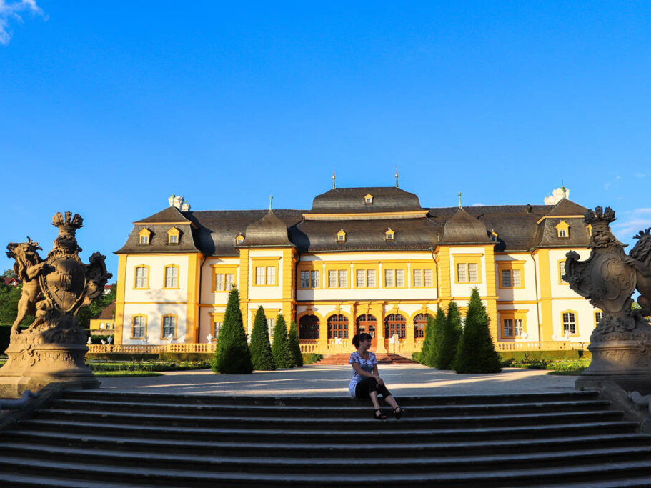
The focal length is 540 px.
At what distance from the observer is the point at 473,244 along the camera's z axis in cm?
3758

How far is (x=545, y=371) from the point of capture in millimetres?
18191

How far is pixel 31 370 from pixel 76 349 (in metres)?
0.78

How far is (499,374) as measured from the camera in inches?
669

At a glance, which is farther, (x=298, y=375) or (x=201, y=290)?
(x=201, y=290)

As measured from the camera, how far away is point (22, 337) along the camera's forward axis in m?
10.1

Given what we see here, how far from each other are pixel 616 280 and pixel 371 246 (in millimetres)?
30351

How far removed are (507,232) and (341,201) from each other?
13.2 m

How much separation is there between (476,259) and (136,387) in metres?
30.1

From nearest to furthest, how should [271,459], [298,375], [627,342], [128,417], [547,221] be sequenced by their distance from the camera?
[271,459] → [128,417] → [627,342] → [298,375] → [547,221]

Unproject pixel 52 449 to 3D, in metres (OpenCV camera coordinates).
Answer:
(-3.47, 2.62, 6.98)

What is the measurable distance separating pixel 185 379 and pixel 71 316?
570 centimetres

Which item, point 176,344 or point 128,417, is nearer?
point 128,417

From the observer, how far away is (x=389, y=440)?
6.72 meters

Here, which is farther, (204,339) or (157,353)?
(204,339)

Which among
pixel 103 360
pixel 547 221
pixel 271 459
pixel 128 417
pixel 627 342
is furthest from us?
pixel 547 221

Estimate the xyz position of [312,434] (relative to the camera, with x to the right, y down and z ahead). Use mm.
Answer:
(-159, 2373, 6759)

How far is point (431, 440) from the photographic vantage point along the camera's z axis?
22.2 ft

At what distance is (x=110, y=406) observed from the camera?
8146mm

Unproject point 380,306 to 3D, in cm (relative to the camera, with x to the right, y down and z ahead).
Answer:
(395, 451, 3889)

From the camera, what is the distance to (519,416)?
23.9ft

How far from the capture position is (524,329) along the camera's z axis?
3874cm

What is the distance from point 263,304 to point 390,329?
9315 millimetres
